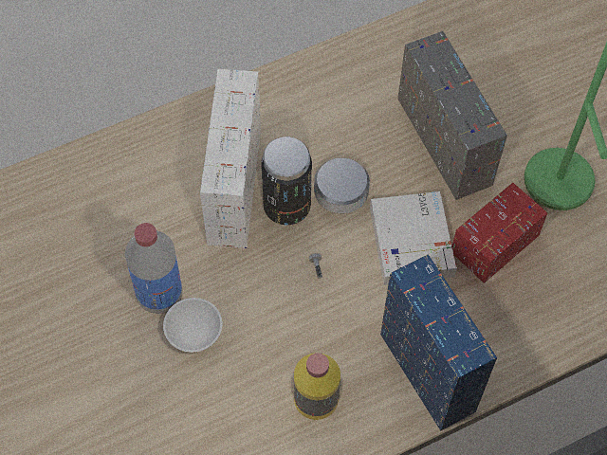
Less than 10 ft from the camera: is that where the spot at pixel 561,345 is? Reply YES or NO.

YES

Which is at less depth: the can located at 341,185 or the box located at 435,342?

The box

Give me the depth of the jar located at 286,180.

5.7 ft

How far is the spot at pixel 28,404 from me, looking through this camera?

5.6 ft

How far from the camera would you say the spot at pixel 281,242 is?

6.0 ft

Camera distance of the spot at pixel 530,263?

6.0 ft

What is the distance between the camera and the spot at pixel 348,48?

6.6 ft

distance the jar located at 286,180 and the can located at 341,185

0.5 ft

